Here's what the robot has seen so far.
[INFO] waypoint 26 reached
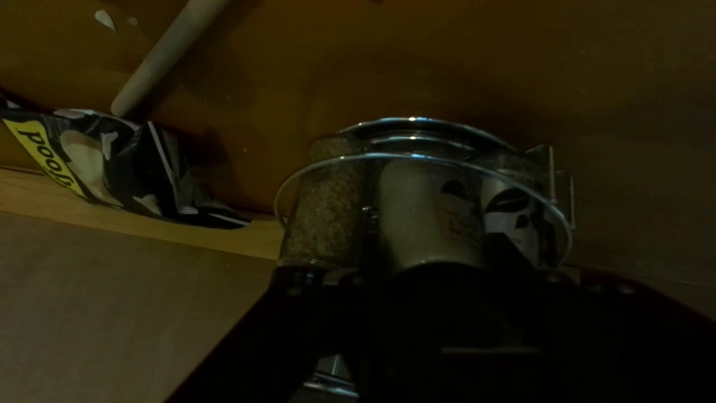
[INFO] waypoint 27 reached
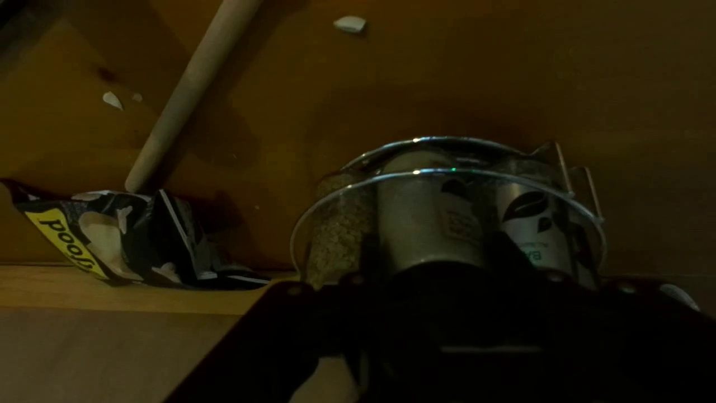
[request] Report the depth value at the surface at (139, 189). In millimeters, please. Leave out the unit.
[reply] 270
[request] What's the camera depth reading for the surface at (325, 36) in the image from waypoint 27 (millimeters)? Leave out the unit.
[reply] 176
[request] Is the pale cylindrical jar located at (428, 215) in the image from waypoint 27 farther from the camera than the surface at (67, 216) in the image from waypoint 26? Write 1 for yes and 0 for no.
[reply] 0
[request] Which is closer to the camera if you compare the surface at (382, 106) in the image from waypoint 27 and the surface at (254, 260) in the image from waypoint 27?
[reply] surface at (382, 106) in the image from waypoint 27
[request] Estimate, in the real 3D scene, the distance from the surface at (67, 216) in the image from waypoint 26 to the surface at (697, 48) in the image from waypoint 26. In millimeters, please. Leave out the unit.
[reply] 468
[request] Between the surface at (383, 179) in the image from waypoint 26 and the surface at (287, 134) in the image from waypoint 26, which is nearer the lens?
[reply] surface at (383, 179) in the image from waypoint 26
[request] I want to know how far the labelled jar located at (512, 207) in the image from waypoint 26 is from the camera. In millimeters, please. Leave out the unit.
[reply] 177
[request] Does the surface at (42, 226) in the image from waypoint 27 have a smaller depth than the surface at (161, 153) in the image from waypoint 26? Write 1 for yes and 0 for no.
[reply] 0
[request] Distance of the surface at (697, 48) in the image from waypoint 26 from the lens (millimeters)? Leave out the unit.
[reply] 158
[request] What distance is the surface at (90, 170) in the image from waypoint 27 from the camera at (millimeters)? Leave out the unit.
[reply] 274
